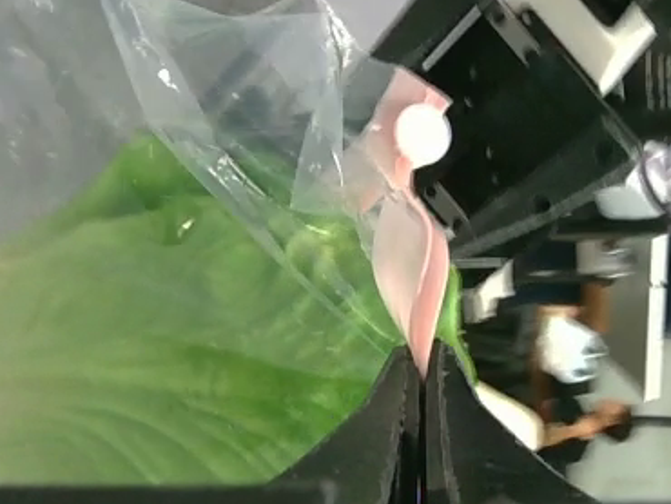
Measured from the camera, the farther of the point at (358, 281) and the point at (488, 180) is the point at (488, 180).
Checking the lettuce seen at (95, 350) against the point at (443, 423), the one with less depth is the point at (443, 423).
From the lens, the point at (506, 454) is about 86 millimetres away.
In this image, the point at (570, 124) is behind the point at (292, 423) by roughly 141 millimetres.
